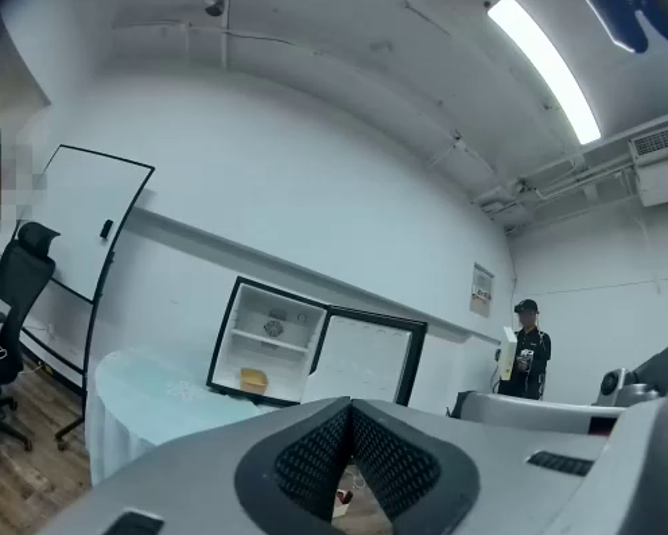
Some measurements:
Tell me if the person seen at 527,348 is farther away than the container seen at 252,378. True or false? True
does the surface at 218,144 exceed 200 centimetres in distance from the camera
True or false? False
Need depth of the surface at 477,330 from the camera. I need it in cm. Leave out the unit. 180.7
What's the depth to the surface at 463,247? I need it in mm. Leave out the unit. 1946
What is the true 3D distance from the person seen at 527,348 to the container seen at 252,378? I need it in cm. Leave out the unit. 205.0
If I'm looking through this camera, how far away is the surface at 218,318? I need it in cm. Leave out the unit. 124.9
